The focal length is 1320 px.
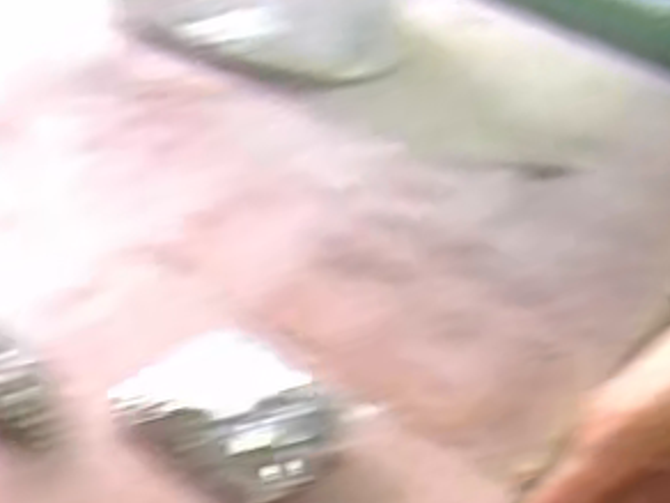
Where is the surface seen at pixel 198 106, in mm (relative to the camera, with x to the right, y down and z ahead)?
(-92, -97, 883)

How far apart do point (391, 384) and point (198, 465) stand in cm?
14.3

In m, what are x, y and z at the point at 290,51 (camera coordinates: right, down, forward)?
(-0.032, -0.138, 0.918)

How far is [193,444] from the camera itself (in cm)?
62.3

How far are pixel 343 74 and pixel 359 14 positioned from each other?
0.146 ft

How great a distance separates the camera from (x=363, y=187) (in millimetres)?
838

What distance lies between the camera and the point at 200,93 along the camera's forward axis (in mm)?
899

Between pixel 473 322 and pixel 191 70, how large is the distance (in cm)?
29.3

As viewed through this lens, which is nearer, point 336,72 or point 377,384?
point 377,384

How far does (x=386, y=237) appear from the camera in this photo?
81.4 centimetres

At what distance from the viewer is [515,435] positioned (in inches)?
27.24

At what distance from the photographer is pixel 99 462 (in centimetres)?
62.9

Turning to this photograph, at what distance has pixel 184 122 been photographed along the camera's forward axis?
0.875 meters

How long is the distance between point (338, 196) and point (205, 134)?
10.0cm

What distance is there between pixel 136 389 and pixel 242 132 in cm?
25.7

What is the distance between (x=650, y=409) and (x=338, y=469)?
0.170 m

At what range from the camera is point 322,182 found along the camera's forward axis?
839 mm

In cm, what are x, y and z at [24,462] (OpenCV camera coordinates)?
(-15.0, 10.2, 62.2)

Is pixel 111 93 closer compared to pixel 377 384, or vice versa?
pixel 377 384

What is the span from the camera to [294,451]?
0.617 m
